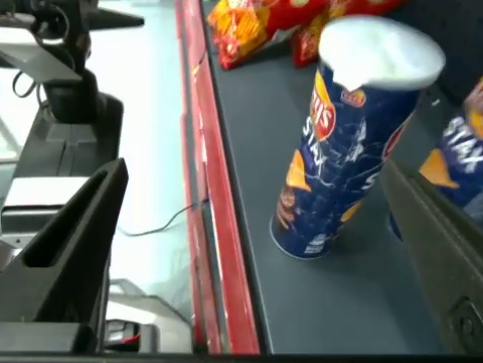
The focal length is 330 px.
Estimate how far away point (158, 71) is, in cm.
208.7
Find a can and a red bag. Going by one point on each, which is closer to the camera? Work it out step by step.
Can: pixel (365, 95), depth ≈ 17.7 cm
Red bag: pixel (252, 24), depth ≈ 52.6 cm
Depths: 17.7 < 52.6
Closer to the camera: can
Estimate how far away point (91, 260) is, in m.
0.094
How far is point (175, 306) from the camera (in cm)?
119.3
